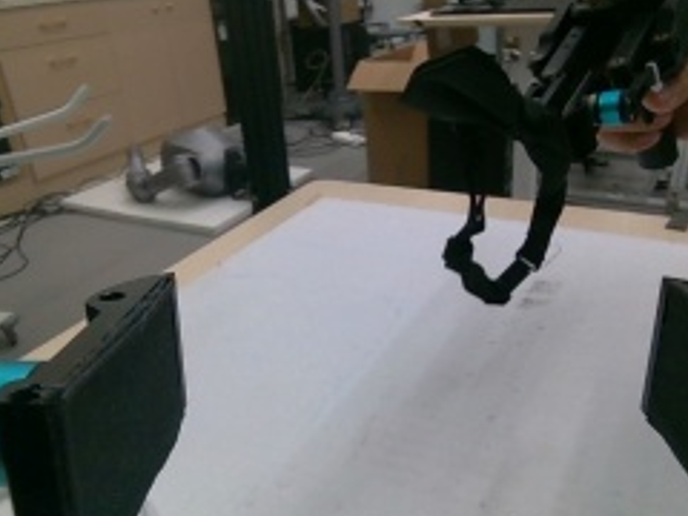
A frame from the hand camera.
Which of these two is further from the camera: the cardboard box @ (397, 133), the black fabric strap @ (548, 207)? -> The cardboard box
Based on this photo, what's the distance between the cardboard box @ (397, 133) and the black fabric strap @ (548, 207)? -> 2.134m
